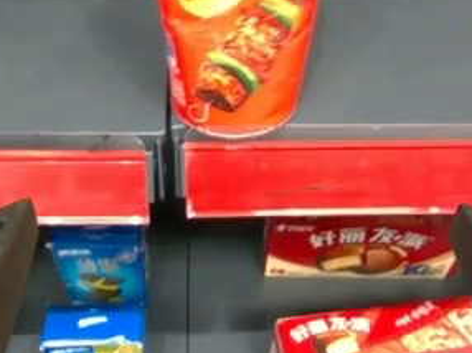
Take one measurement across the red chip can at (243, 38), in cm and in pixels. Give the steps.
Real size ≈ 6.6 cm
Opposite edges: (167, 38), (312, 38)
Size in the image = 312 - 167 = 145 px
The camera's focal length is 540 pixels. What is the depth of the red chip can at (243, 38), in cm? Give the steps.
Distance = focal length * real size / size in the image = 540 * 6.6 / 145 = 24.6 cm
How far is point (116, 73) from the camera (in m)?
0.304
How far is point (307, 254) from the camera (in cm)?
64.2
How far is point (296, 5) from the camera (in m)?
0.224
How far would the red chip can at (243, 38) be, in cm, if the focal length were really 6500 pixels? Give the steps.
Distance = focal length * real size / size in the image = 6500 * 6.6 / 145 = 295.9 cm
